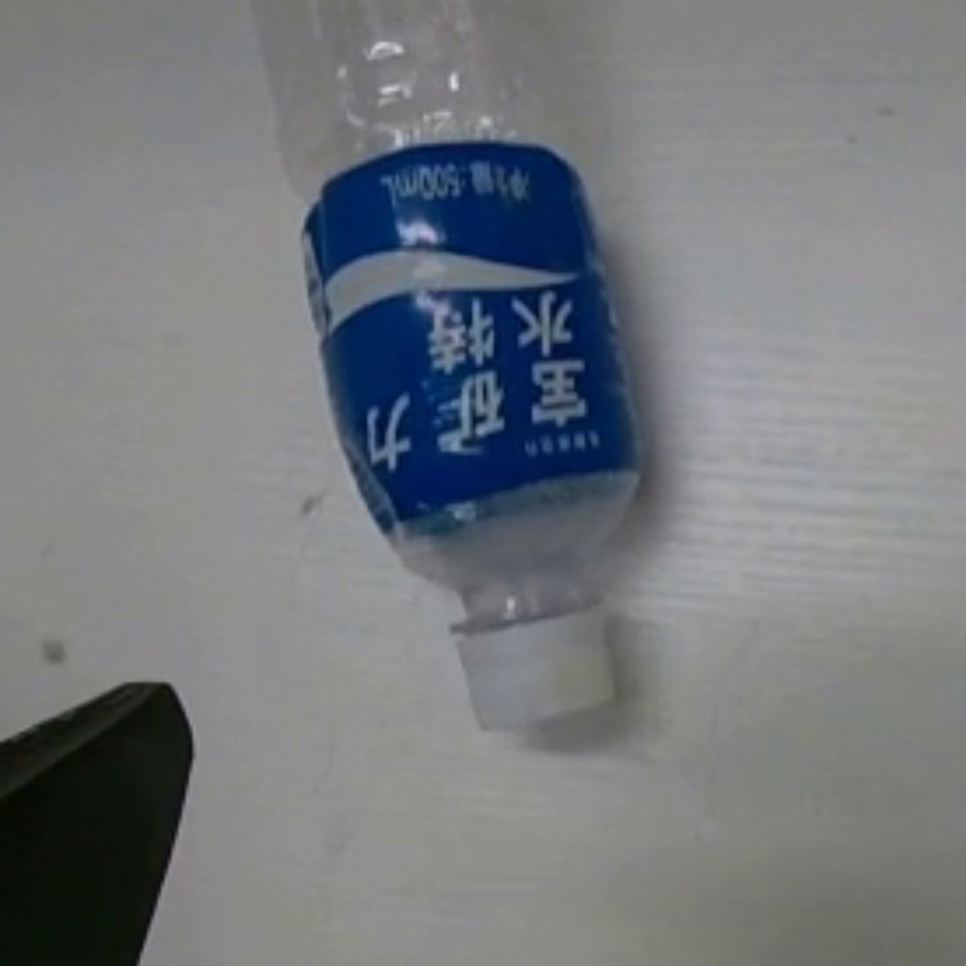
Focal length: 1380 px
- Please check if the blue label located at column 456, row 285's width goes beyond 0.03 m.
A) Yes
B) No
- A) Yes
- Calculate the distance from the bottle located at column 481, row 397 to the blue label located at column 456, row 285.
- 0.022 m
